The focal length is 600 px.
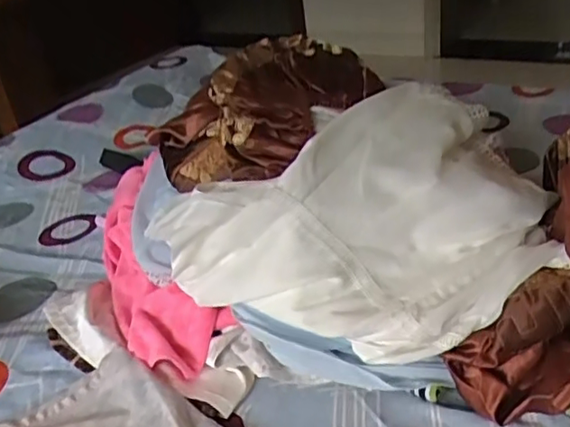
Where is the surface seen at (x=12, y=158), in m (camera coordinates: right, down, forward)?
(-0.498, -0.102, 1.133)

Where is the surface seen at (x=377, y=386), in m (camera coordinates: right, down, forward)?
(0.092, 0.172, 0.595)

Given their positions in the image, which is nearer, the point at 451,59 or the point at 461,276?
the point at 461,276

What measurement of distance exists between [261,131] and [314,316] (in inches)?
8.54

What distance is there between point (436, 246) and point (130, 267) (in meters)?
0.403

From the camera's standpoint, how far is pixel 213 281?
628 millimetres

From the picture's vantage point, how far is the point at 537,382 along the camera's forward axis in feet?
1.832

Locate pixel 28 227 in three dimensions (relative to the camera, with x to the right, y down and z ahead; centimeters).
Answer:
(-40.8, 2.2, 98.4)

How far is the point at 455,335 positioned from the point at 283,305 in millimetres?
174

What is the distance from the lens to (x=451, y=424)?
577 millimetres

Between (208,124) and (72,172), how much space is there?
485mm

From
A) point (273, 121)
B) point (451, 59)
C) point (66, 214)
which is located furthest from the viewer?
point (451, 59)

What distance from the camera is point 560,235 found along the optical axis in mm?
612

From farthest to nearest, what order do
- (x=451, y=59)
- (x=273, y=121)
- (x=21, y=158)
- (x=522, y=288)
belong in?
1. (x=451, y=59)
2. (x=21, y=158)
3. (x=273, y=121)
4. (x=522, y=288)

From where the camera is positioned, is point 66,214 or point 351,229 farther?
point 66,214

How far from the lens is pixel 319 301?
0.613 metres

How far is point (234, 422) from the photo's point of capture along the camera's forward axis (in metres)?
0.614

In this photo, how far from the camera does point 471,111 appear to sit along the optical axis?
2.395 feet

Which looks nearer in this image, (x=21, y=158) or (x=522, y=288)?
(x=522, y=288)

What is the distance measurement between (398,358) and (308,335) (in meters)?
0.093

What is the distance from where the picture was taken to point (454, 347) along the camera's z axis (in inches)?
23.46

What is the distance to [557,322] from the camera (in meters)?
0.567

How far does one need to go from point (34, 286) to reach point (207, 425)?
373 millimetres
